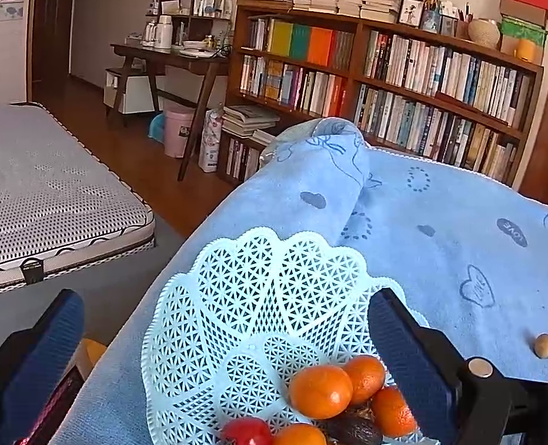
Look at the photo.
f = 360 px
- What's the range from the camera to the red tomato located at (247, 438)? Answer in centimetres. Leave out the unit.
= 17.5
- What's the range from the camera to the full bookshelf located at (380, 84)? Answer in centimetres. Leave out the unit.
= 148.0
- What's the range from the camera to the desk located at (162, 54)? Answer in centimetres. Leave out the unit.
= 206.7
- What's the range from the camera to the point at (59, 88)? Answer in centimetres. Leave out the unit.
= 370.4
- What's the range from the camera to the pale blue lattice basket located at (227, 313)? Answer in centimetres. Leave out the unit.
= 23.8
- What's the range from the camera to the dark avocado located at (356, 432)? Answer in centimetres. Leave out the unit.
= 19.5
